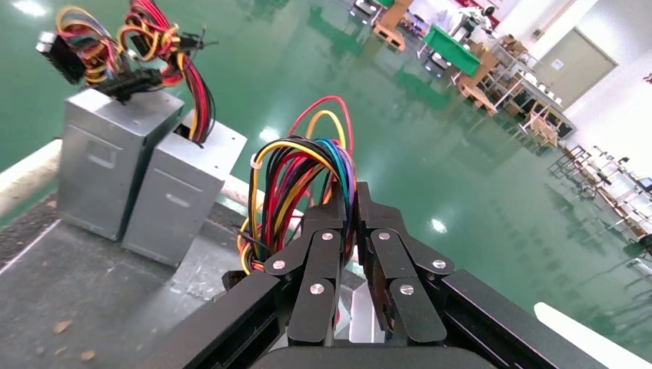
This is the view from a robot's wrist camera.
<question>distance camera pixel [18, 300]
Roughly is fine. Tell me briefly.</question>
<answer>Around 28cm.</answer>
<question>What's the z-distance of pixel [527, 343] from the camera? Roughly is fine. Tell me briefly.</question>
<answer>That's 7cm.</answer>
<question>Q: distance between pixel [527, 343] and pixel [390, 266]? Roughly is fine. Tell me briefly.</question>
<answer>Approximately 4cm.</answer>
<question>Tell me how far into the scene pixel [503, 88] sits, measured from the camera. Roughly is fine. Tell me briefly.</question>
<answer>465cm or so.</answer>
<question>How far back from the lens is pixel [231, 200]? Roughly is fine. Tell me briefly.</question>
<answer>45cm from the camera.</answer>
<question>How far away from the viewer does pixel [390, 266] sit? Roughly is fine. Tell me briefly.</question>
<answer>10cm from the camera.</answer>
